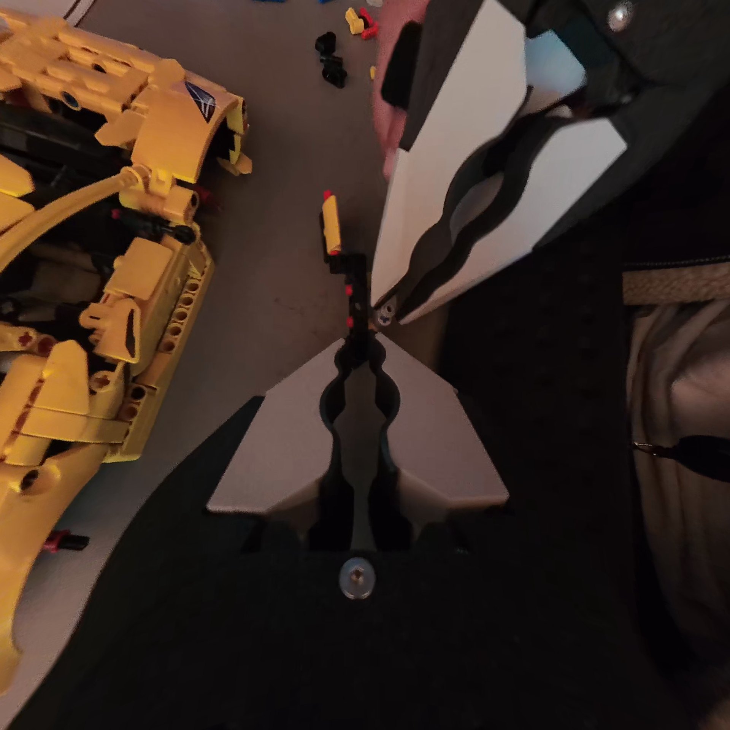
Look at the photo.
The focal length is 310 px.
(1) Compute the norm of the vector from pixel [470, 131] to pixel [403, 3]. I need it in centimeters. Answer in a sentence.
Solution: The distance separating pixel [470, 131] and pixel [403, 3] is roughly 5.9 centimetres.
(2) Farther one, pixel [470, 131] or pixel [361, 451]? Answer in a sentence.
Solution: Out of pixel [470, 131] and pixel [361, 451], the one further from the camera is pixel [361, 451].
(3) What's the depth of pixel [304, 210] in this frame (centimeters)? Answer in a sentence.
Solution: In camera coordinates, pixel [304, 210] has a depth of 18.3 centimetres.
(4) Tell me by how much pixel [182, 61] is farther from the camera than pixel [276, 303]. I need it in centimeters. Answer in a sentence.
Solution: In this image, pixel [182, 61] is behind pixel [276, 303] by roughly 2.5 centimetres.
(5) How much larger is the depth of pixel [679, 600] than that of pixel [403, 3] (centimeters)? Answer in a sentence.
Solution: With pixel [403, 3] set to zero depth, pixel [679, 600] sits at 7.4 centimetres.
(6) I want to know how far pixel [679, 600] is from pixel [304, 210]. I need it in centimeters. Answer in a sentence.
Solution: Taking depth into account, pixel [679, 600] and pixel [304, 210] are 32.7 centimetres apart.
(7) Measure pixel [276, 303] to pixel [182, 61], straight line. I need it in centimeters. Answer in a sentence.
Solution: The vector from pixel [276, 303] to pixel [182, 61] has a length of 17.1 centimetres.
